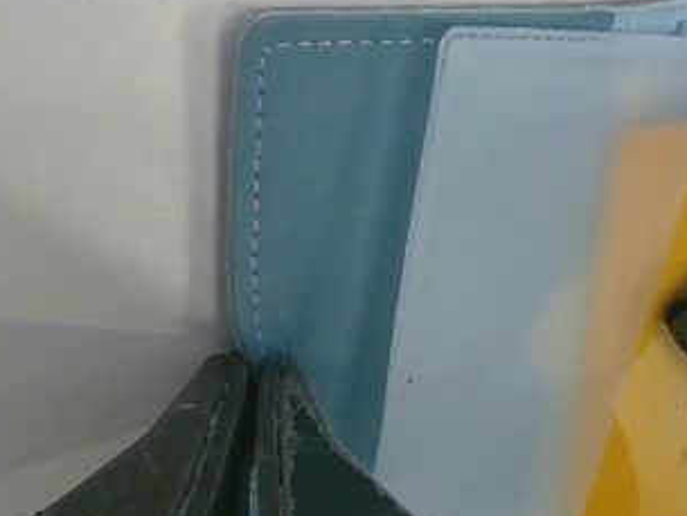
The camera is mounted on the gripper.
Prompt: how far pixel <154, 472> from pixel <683, 16>
(in cm)
Response: The estimated distance from pixel <683, 16> to pixel <154, 472> is 11.8 cm.

Prompt: closer one? pixel <154, 472> / pixel <561, 212>
Response: Comparing pixel <154, 472> and pixel <561, 212>, the smaller distance from the camera belongs to pixel <154, 472>.

Prompt: Report the depth value at pixel <109, 431>. (in cm)
Response: By my estimate, pixel <109, 431> is 14.5 cm from the camera.

Prompt: Of pixel <134, 77> and pixel <683, 16>, which sits deeper in the scene?
Response: Of pixel <134, 77> and pixel <683, 16>, the one sitting further away is pixel <683, 16>.

Prompt: Along the camera's optical axis, how much farther is pixel <417, 199> than pixel <61, 95>? (in cm)
Response: The camera's distance to pixel <417, 199> is greater than its distance to pixel <61, 95> by 2.6 cm.

Prompt: Calculate the distance from pixel <61, 95> to pixel <417, 199>. (in cm)
Response: Straight-line distance, pixel <61, 95> to pixel <417, 199>: 5.5 cm.

